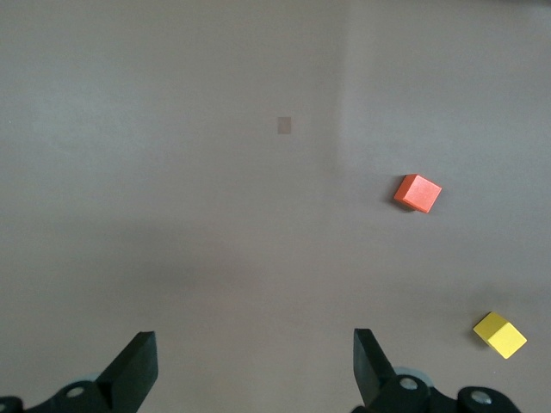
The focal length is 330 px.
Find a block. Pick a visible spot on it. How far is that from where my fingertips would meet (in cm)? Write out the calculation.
Where the fingertips would meet: pixel (257, 336), depth ≈ 16.4 cm
Block: pixel (500, 335), depth ≈ 56.8 cm
Forward = object depth − fingertip depth = 56.8 − 16.4 = 40.4 cm
Right of the fingertips ≈ 39.2 cm
Down from the fingertips ≈ 15.2 cm
Distance = √(forward² + right² + down²) = √(40.4² + 39.2² + 15.2²) = 58.3 cm
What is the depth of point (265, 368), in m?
0.626
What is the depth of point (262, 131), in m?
0.583
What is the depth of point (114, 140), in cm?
58.7
